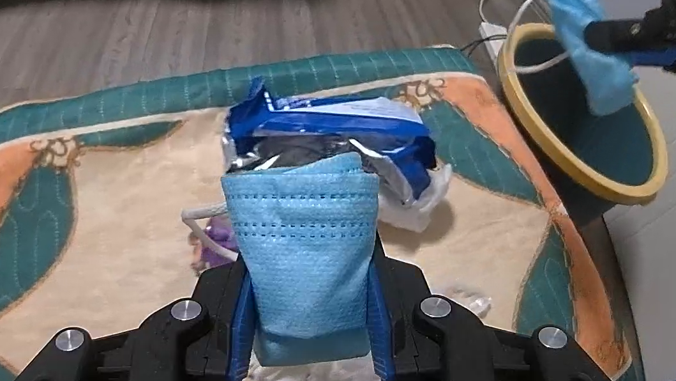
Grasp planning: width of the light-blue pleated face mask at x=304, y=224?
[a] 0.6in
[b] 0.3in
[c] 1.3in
[c] 1.3in
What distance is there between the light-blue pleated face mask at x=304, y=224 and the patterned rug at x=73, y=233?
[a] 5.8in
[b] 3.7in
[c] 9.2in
[c] 9.2in
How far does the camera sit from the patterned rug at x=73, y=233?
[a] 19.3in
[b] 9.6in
[b] 9.6in
